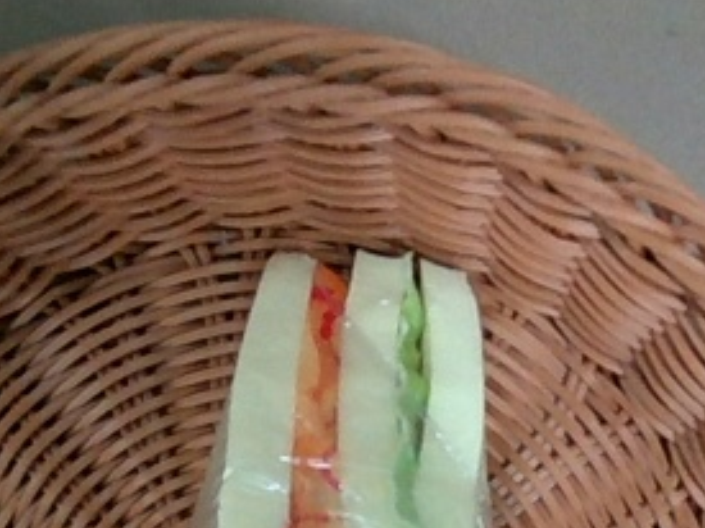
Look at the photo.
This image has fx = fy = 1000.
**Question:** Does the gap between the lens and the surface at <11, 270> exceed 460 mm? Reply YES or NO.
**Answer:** NO

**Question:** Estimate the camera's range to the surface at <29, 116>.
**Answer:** That's 200 mm.

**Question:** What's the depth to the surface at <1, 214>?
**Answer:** The camera is 221 mm from the surface at <1, 214>.

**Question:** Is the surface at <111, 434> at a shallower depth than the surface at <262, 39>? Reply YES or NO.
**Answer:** NO

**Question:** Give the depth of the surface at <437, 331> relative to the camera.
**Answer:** It's roughly 205 mm from the lens.

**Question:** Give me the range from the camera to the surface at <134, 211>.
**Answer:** I'd say 231 mm.

